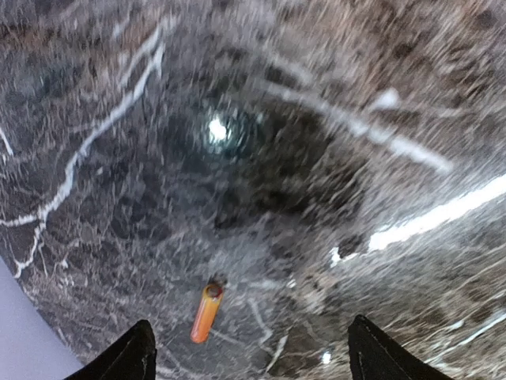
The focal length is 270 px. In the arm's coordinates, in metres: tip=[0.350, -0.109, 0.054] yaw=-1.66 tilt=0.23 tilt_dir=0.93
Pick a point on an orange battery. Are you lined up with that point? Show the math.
Orange battery: at (213, 292)
Spot straight below the gripper: (267, 278)
Error right in the image ≈ -0.027 m
Error up in the image ≈ -0.008 m
Image right, in the arm's axes = (cos(yaw), sin(yaw)) = (cos(-1.66), sin(-1.66)) = (-0.089, -0.996)
Image up, in the arm's axes = (-sin(yaw), cos(yaw)) = (0.996, -0.089)
Move = error right × image right + error up × image up = -0.027 × (-0.089, -0.996) + (-0.008) × (0.996, -0.089) = (-0.006, 0.028) m
New position = tip + move = (0.350, -0.109) + (-0.006, 0.028) = (0.344, -0.081) m
Distance to move = √((-0.006)² + 0.028²) = 0.029 m
Lined up (within 0.02 m)? 0.029 ≥ 0.02, so no
